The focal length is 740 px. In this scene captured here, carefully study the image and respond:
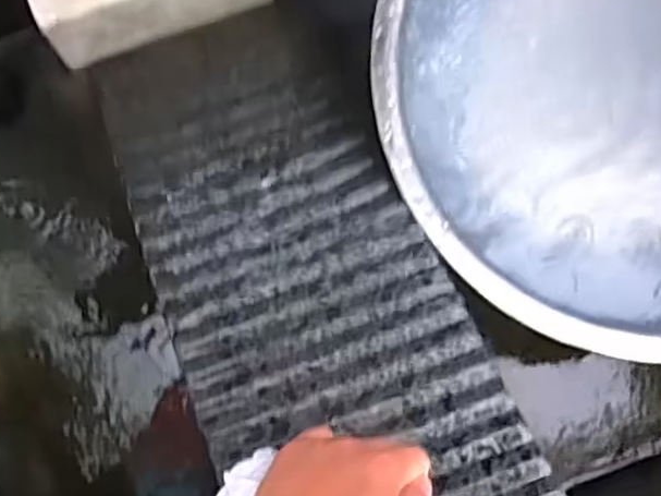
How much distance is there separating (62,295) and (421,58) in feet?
1.27

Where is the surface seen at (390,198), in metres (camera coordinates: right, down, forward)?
(0.045, -0.036, 0.588)

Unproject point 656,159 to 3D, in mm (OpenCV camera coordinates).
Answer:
(269, -70, 644)

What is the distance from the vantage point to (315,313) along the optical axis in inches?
21.23

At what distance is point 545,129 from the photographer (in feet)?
2.08

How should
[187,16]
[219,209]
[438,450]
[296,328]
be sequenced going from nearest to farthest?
1. [438,450]
2. [296,328]
3. [219,209]
4. [187,16]

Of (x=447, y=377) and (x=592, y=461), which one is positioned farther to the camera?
(x=592, y=461)

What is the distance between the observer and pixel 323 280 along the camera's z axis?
553 mm

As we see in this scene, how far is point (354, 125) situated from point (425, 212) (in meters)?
0.10

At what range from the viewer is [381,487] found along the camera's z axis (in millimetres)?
386

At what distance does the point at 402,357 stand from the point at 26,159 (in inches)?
16.59

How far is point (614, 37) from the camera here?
2.157 ft

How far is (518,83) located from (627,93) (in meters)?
0.10

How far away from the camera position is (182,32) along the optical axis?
2.288 feet

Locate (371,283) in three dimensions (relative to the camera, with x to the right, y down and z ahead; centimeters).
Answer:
(3.0, 2.8, 55.0)

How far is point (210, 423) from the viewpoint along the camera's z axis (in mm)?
501

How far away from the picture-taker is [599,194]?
0.63m

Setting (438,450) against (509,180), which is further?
(509,180)

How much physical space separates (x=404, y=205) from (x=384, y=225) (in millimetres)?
22

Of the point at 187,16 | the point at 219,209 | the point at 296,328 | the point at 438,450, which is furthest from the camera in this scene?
the point at 187,16

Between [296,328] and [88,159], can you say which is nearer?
[296,328]

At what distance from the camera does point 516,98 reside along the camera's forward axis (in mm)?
634

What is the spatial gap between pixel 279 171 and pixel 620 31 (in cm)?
31.2
